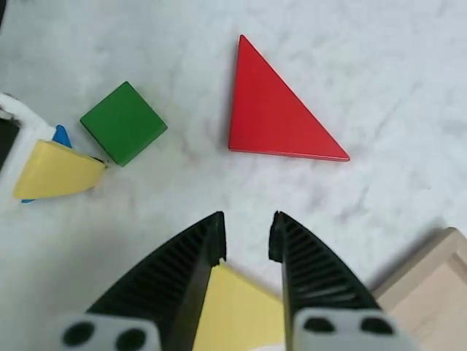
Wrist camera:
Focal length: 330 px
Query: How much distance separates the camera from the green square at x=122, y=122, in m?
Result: 0.187 meters.
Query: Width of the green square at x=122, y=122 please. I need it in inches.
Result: 1.3 inches.
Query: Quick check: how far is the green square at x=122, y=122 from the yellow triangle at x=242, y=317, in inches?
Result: 5.0 inches.
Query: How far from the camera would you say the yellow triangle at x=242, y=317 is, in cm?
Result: 17.9 centimeters.
